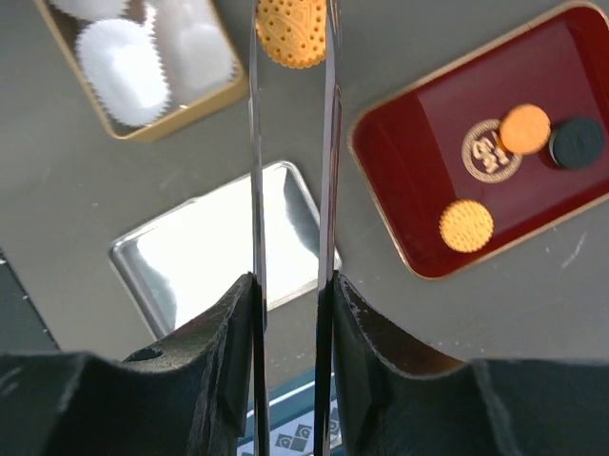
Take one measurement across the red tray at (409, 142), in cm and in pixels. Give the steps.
True size ~ 17.1 cm
Opposite edges: (463, 57), (549, 227)
Size in pixels = sqrt((549 - 463)**2 + (227 - 57)**2) = 191 px
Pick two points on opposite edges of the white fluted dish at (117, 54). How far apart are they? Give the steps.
True size ~ 5.7 cm
Opposite edges: (90, 84), (159, 59)
Size in pixels = sqrt((159 - 90)**2 + (84 - 59)**2) = 73 px
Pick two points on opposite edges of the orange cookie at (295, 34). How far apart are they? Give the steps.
True size ~ 3.8 cm
Opposite edges: (258, 34), (324, 34)
Size in pixels = 324 - 258 = 66 px
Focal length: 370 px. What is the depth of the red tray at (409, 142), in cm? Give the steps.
Depth = focal length * true size / size in pixels = 370 * 17.1 / 191 = 33.1 cm
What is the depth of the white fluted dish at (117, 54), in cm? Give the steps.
Depth = focal length * true size / size in pixels = 370 * 5.7 / 73 = 28.9 cm
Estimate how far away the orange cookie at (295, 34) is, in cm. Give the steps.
Depth = focal length * true size / size in pixels = 370 * 3.8 / 66 = 21.3 cm
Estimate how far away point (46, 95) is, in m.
0.328
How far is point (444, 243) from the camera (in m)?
0.351
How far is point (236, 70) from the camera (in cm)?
30.9
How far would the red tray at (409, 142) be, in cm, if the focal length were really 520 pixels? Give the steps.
Depth = focal length * true size / size in pixels = 520 * 17.1 / 191 = 46.6 cm
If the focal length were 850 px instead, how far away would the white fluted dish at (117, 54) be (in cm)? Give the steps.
Depth = focal length * true size / size in pixels = 850 * 5.7 / 73 = 66.4 cm
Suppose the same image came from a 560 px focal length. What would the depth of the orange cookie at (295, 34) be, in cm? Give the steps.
Depth = focal length * true size / size in pixels = 560 * 3.8 / 66 = 32.2 cm
